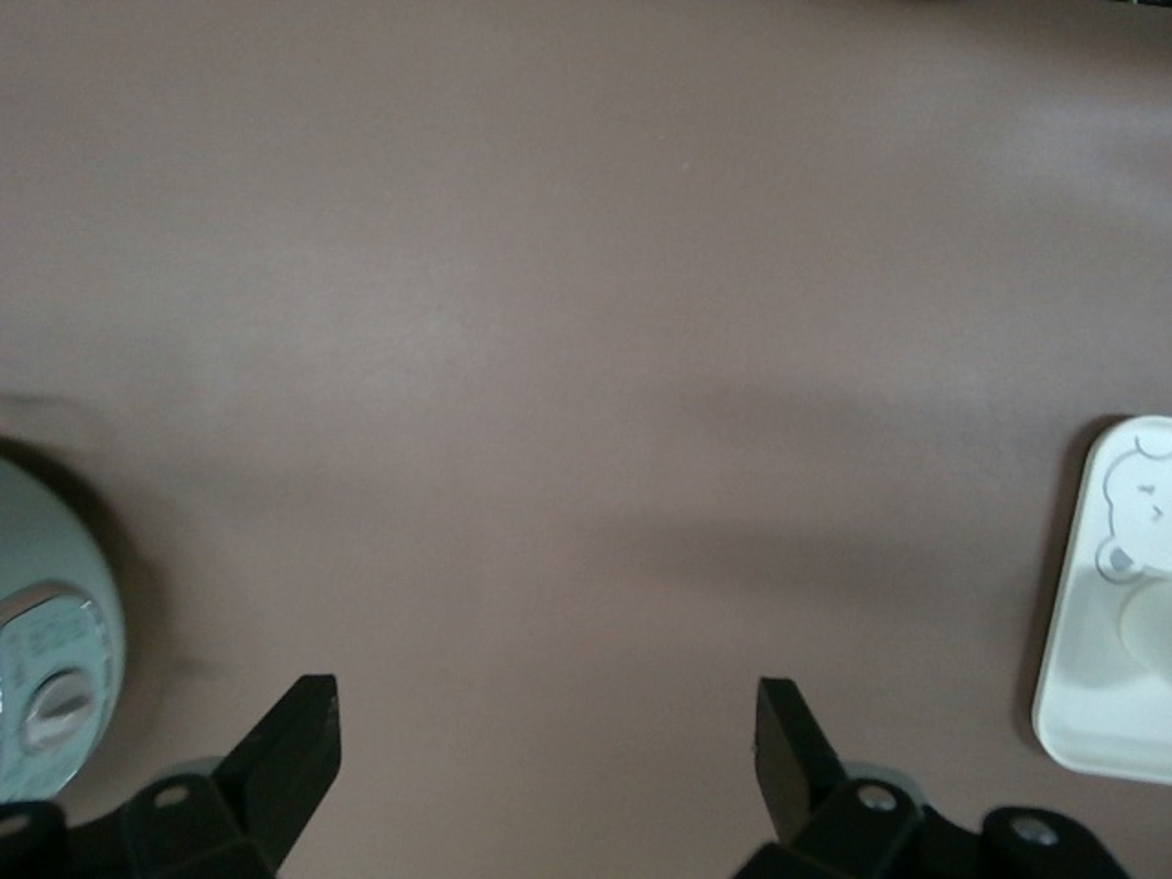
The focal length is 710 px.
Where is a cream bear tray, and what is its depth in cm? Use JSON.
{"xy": [1105, 687], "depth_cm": 43.7}
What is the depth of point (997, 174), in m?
0.413
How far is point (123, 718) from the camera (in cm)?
45.5
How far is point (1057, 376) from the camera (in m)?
0.423
